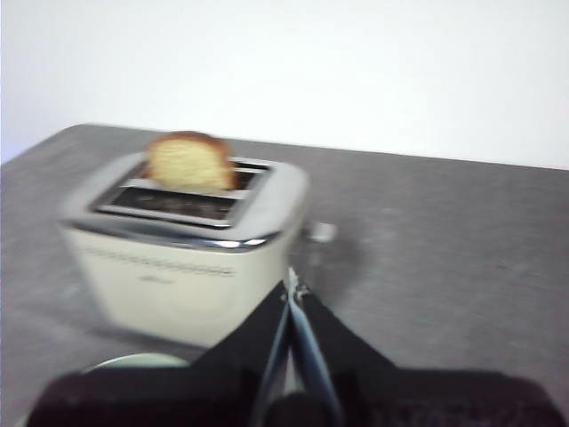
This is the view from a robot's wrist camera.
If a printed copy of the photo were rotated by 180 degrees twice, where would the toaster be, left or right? left
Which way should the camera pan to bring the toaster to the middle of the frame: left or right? left
